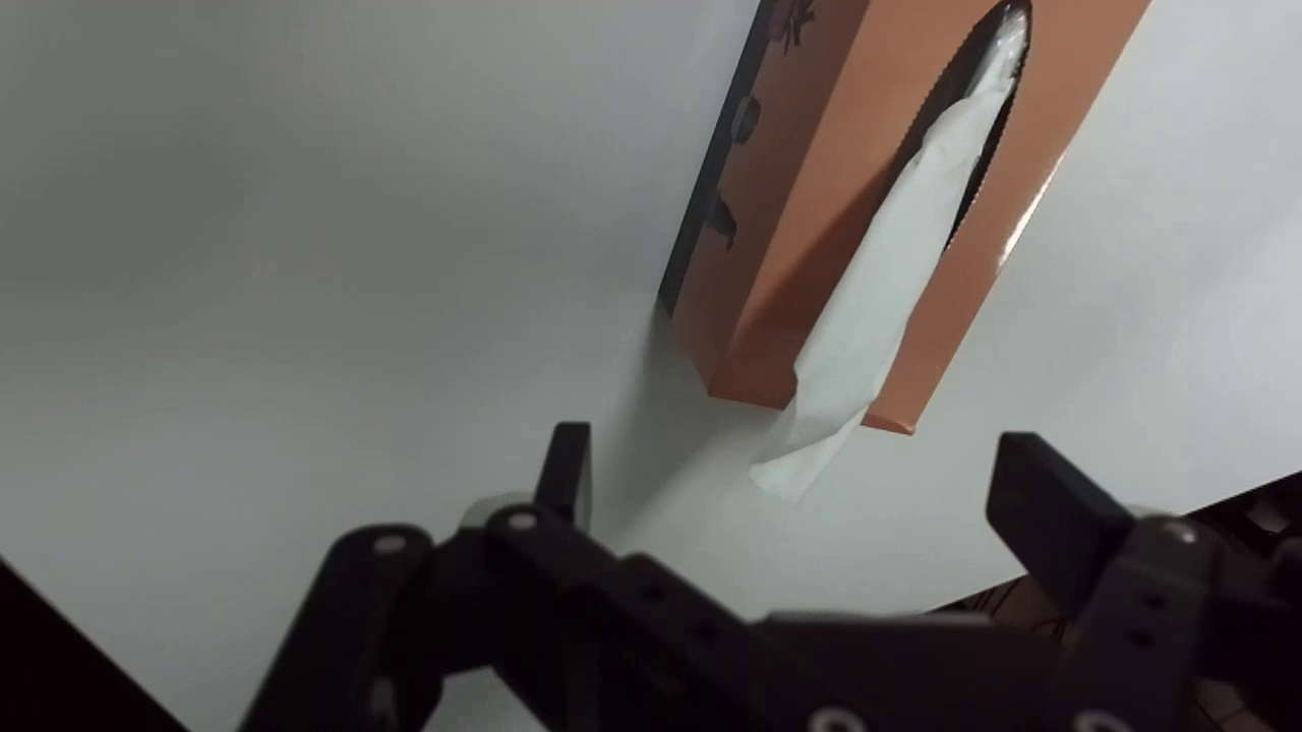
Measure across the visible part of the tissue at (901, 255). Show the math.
Actual span ≈ 2.9 cm
Endpoints: (864, 236), (933, 273)
Span in pixels = sqrt((933 - 864)^2 + (273 - 236)^2) = 78 px
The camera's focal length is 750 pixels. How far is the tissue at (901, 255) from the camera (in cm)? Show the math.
Distance from the camera = focal length * actual span / span in pixels = 750 * 2.9 / 78 = 27.9 cm
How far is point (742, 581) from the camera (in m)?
0.58
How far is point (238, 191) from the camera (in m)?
0.38
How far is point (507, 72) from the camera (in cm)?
37.6
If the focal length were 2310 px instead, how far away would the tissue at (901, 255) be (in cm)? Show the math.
Distance from the camera = focal length * actual span / span in pixels = 2310 * 2.9 / 78 = 85.9 cm
